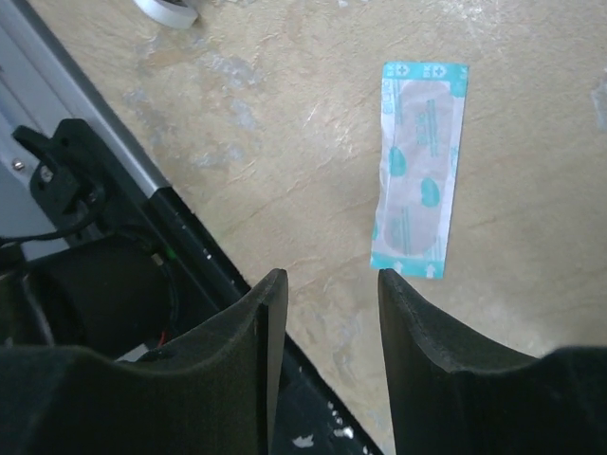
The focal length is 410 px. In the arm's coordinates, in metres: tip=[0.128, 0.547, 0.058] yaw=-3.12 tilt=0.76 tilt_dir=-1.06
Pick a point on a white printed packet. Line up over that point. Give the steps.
White printed packet: pixel (425, 87)
Where the gripper would land: (373, 245)
Error right in the image ≈ 0.022 m
Error up in the image ≈ 0.068 m
Image right, in the arm's axes = (cos(yaw), sin(yaw)) = (cos(-3.12), sin(-3.12)) = (-1.000, -0.022)
Image up, in the arm's axes = (-sin(yaw), cos(yaw)) = (0.022, -1.000)
Move = error right × image right + error up × image up = 0.022 × (-1.000, -0.022) + 0.068 × (0.022, -1.000) = (-0.021, -0.068) m
New position = tip + move = (0.128, 0.547) + (-0.021, -0.068) = (0.107, 0.479) m
Distance to move = √((-0.021)² + (-0.068)²) = 0.071 m
Lined up before moving (within 0.02 m)? 0.071 ≥ 0.02, so no
